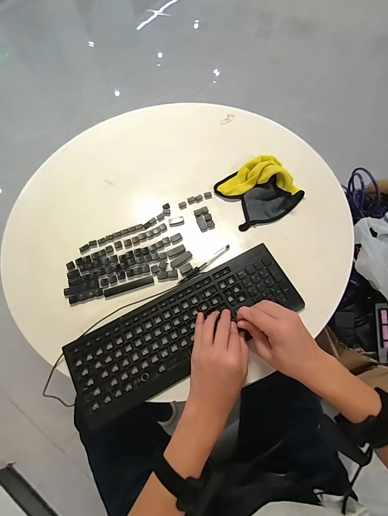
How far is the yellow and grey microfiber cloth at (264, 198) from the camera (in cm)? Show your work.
Edge pixels: (239, 231), (300, 189)
Physical size: about 16.5 cm
Size in the image = sqrt((300 - 239)^2 + (231 - 189)^2) = 74 px
Focal length: about 260 px
Distance = focal length * physical size / size in the image = 260 * 16.5 / 74 = 58.0 cm
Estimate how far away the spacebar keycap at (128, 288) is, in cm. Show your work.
Edge pixels: (103, 295), (153, 279)
Physical size: about 10.5 cm
Size in the image = sqrt((153 - 103)^2 + (295 - 279)^2) = 52 px
Distance = focal length * physical size / size in the image = 260 * 10.5 / 52 = 52.5 cm
